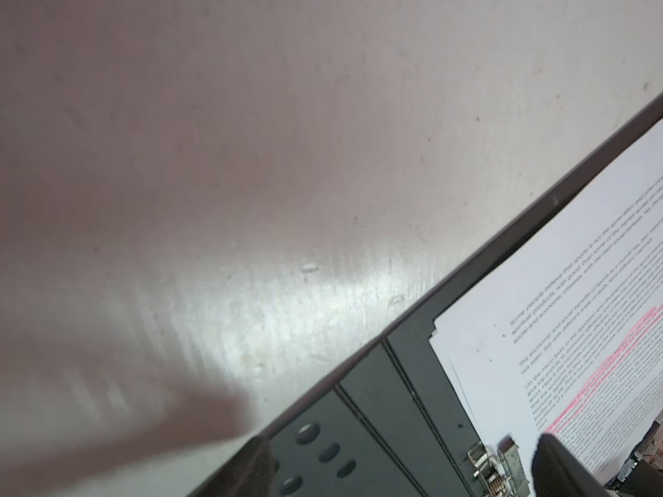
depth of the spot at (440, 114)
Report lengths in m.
0.090 m.
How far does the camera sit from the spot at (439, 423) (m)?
0.147 m.
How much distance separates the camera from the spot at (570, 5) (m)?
0.095 m.
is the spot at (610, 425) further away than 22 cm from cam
Yes.
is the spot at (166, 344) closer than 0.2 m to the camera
Yes.
